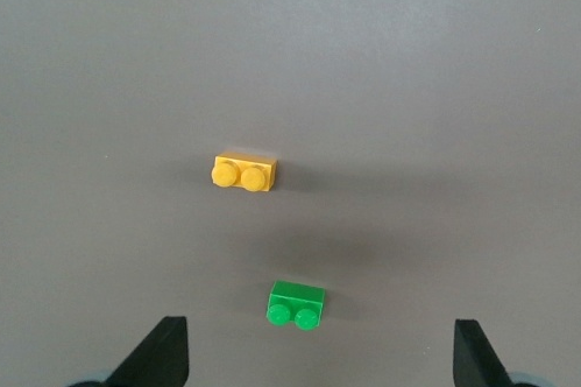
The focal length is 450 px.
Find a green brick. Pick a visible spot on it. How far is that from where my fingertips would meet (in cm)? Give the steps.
Where the fingertips would meet: at (323, 328), depth ~ 16.4 cm
Green brick: at (296, 303), depth ~ 52.5 cm
Forward = object depth - fingertip depth = 52.5 - 16.4 = 36.1 cm
Right of the fingertips ~ -5.4 cm
Down from the fingertips ~ 10.8 cm
Total distance = sqrt(forward**2 + right**2 + down**2) = sqrt(36.1**2 + (-5.4)**2 + 10.8**2) = 38.1 cm
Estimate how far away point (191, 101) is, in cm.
52.1
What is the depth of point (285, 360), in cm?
57.9
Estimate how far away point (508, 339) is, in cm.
57.6
